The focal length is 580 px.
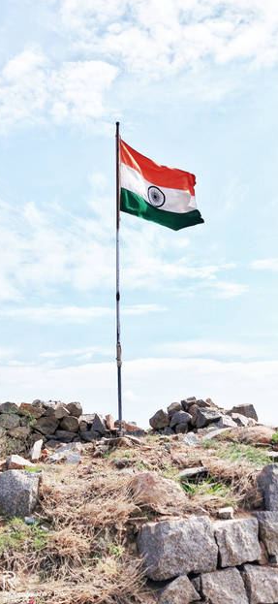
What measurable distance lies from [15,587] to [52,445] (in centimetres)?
668

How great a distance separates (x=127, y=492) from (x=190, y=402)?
6068 mm

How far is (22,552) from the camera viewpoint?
215 inches

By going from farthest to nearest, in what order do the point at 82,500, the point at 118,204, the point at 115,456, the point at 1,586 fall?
the point at 118,204
the point at 115,456
the point at 82,500
the point at 1,586

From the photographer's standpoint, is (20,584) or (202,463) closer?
(20,584)

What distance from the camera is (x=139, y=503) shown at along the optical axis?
5.92 metres

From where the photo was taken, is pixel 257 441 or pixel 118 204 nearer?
pixel 257 441

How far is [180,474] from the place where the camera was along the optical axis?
6.61 m

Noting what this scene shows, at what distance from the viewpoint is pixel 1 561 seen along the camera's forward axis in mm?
5371

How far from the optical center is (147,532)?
5.54 metres

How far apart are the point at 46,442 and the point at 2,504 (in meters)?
6.01

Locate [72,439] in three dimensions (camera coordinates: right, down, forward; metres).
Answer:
(-1.39, 2.85, 11.96)

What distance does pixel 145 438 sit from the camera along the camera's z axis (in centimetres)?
923

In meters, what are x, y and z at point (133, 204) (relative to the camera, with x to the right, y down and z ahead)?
(-0.11, -1.77, 10.42)

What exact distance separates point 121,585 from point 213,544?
101cm

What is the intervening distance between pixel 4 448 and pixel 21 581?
22.7ft

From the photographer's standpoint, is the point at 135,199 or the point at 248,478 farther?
the point at 135,199

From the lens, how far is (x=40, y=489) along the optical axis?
6.11m

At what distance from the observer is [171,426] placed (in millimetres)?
11470

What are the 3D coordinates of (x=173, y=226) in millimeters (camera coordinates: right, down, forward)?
(689, -1495, 11394)

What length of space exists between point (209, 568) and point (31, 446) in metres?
6.98

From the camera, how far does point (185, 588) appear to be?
17.4 ft

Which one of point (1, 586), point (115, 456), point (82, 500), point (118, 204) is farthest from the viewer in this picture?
point (118, 204)
